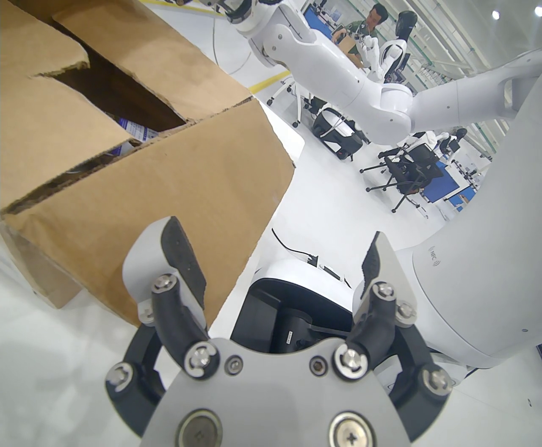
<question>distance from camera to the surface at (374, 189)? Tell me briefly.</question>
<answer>From where the picture was taken, the surface at (374, 189) is about 291.0 centimetres away.</answer>
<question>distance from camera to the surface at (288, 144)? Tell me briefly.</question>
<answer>From where the picture was taken, the surface at (288, 144) is about 67.3 centimetres away.</answer>
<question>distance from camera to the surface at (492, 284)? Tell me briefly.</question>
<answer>From where the picture was taken, the surface at (492, 284) is about 23.6 centimetres away.</answer>
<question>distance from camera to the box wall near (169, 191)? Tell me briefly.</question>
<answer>From where the picture was taken, the box wall near (169, 191) is about 14.2 centimetres away.</answer>
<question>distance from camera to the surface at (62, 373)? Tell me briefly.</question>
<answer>From where the picture was taken, the surface at (62, 373) is about 15.7 centimetres away.</answer>
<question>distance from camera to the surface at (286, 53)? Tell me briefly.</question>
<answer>From where the picture was taken, the surface at (286, 53) is about 33.5 centimetres away.</answer>
